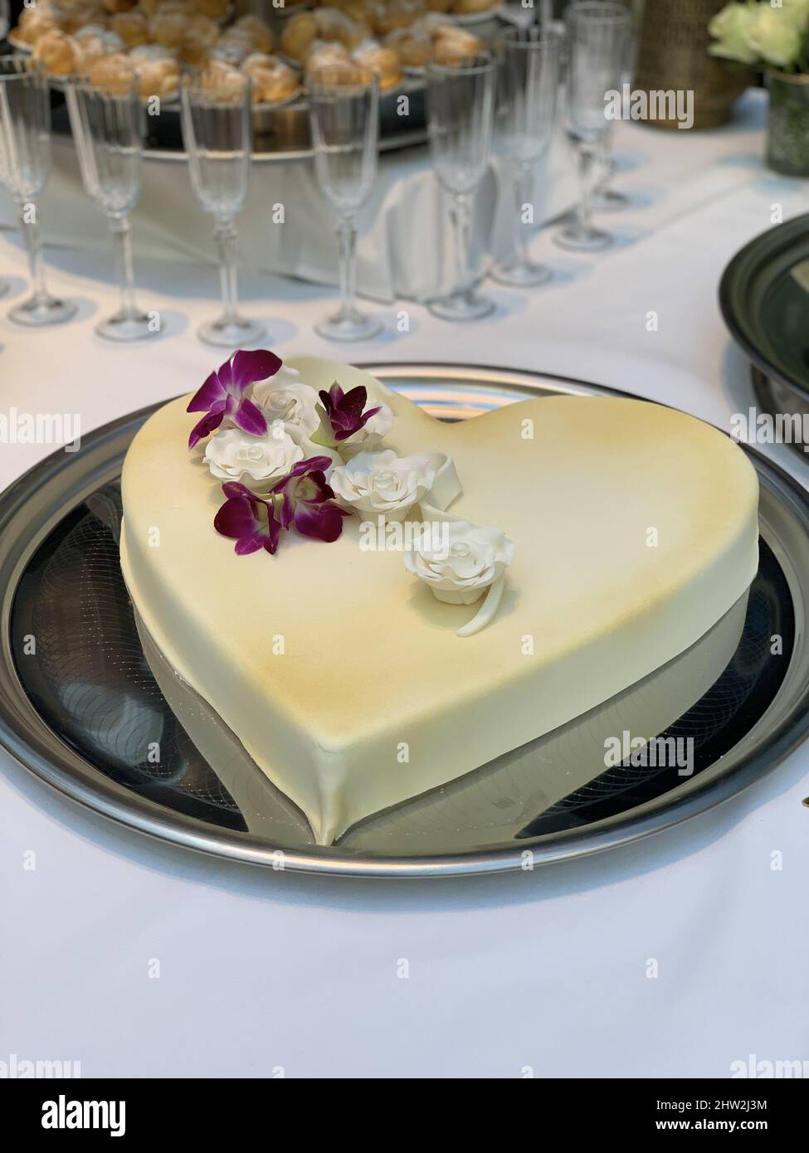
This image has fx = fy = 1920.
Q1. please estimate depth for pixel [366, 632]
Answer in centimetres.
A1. 92.7 centimetres

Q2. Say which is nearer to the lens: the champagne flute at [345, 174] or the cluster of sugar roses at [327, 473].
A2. The cluster of sugar roses

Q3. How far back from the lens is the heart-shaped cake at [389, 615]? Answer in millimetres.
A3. 936 millimetres

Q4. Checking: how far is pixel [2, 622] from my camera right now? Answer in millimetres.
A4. 1004 millimetres

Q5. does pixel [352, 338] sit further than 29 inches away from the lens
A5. Yes

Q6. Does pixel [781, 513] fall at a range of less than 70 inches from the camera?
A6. Yes

